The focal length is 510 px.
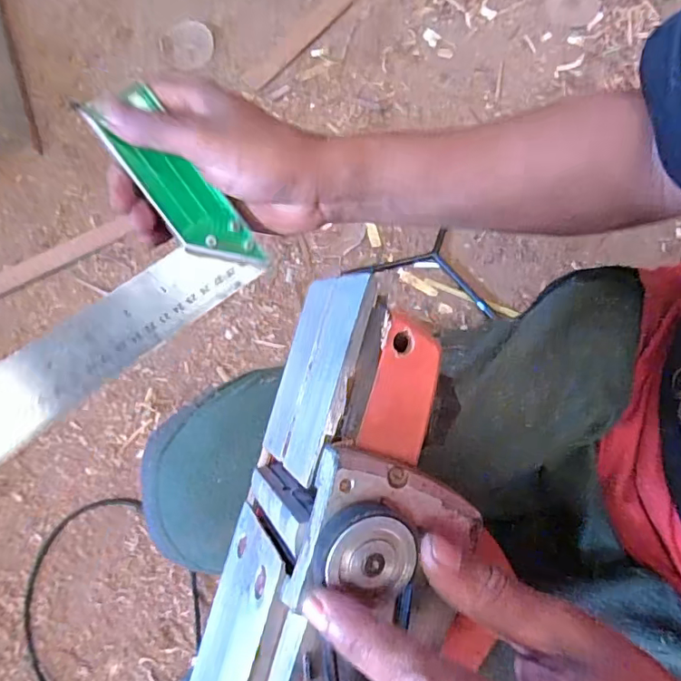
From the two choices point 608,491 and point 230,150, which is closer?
point 230,150

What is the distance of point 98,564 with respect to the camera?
0.691 m

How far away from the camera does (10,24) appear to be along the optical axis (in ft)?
3.155

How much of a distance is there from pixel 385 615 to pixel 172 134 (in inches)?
10.42

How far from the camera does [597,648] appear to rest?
17.0 centimetres

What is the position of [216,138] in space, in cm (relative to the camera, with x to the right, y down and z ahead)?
(-6.7, -10.8, 29.5)

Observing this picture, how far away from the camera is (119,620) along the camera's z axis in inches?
26.13

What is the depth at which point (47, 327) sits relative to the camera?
2.611 ft

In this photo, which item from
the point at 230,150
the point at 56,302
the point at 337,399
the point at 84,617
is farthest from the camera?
the point at 56,302

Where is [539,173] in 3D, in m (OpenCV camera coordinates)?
(0.127, -0.104, 0.325)

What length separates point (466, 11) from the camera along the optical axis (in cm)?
92.1

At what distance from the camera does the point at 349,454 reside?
0.643ft

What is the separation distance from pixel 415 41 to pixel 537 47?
0.210 meters

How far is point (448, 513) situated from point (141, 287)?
220 millimetres

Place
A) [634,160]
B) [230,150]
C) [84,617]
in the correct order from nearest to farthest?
[230,150] < [634,160] < [84,617]

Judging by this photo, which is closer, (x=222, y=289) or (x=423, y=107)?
(x=222, y=289)

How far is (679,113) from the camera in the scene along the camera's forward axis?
0.306 metres

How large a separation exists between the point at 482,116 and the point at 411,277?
0.340m

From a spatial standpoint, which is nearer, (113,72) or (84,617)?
(84,617)

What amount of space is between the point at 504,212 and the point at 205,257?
7.68 inches

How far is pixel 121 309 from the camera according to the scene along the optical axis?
0.311 metres

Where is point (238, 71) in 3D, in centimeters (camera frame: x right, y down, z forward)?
(-16.5, -43.7, 89.6)

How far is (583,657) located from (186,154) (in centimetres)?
30.3
